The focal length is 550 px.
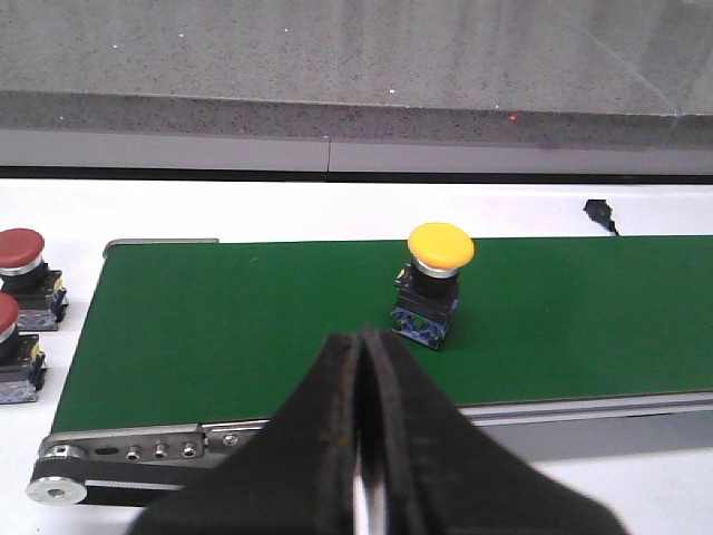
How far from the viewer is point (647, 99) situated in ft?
2.039

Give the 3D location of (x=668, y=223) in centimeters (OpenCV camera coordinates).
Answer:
(34.0, -2.3, 60.5)

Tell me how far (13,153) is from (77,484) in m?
0.405

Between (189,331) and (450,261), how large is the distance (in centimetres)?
16.8

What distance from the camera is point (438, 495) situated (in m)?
0.056

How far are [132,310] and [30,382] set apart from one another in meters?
0.085

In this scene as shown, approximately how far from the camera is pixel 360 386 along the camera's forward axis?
3.92 inches

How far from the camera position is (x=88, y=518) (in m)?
0.322

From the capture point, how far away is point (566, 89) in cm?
62.3

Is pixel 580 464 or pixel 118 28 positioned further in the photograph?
pixel 118 28

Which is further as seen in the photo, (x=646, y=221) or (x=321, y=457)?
(x=646, y=221)

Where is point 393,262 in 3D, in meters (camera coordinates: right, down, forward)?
(0.027, 0.013, 0.412)

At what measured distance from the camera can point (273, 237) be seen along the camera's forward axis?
52.8 cm

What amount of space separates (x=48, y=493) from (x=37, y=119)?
37.8 centimetres

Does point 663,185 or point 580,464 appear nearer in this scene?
point 580,464

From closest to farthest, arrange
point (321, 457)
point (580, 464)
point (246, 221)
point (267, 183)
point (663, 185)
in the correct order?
point (321, 457)
point (580, 464)
point (246, 221)
point (267, 183)
point (663, 185)

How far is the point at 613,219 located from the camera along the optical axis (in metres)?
0.602

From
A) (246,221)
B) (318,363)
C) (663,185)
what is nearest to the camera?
(318,363)

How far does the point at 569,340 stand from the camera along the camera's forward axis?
1.205 feet

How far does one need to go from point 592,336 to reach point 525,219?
23.7cm

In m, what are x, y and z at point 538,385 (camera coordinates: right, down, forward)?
(0.111, 0.086, 0.338)

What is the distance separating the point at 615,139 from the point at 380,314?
0.393m

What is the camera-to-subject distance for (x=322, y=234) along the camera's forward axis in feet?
1.771
